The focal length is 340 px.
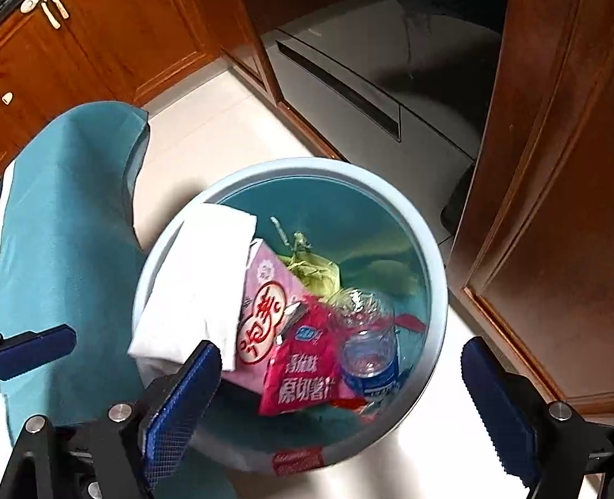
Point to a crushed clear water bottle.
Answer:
(370, 339)

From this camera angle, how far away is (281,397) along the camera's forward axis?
0.898ft

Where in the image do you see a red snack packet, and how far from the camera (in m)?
(296,377), 0.293 m

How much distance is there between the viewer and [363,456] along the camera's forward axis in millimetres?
518

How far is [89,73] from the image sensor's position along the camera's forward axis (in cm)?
86.1

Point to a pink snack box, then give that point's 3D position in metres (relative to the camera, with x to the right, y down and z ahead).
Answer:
(263,317), at (-0.037, 0.057, 0.278)

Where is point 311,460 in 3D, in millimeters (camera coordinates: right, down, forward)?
(0, 122, 167)

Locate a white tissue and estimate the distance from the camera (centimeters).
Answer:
[204,279], 24.3 centimeters

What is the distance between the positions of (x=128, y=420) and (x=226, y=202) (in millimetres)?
234

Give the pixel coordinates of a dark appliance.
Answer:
(378, 83)

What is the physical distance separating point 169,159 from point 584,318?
3.666 ft

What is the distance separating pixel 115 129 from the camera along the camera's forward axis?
0.46 m

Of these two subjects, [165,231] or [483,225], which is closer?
[165,231]

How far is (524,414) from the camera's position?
62mm

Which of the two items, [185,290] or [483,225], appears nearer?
[185,290]

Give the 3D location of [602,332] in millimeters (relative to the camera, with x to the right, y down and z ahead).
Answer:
(280, 79, 221)

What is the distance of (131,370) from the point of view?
0.778 ft

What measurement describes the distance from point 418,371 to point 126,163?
51.6cm

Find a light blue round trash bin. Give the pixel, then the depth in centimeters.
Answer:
(432, 252), 20.5 centimeters

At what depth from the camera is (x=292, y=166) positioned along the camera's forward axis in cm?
26.8

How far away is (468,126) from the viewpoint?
265 millimetres

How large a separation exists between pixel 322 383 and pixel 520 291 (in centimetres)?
25.2
